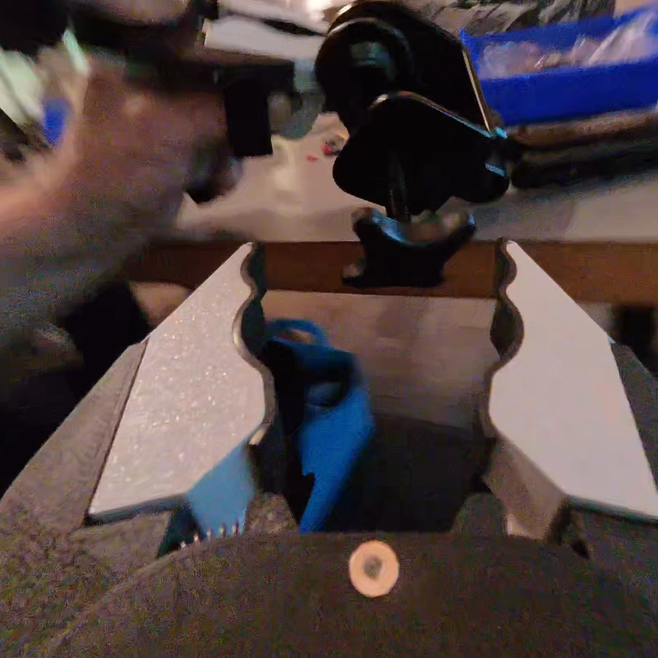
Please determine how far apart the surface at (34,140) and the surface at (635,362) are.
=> About 3255mm.
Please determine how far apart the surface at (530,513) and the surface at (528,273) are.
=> About 61mm.
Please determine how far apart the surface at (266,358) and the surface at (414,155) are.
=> About 401mm.
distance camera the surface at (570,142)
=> About 200mm.
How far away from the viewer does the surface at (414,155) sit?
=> About 174mm.
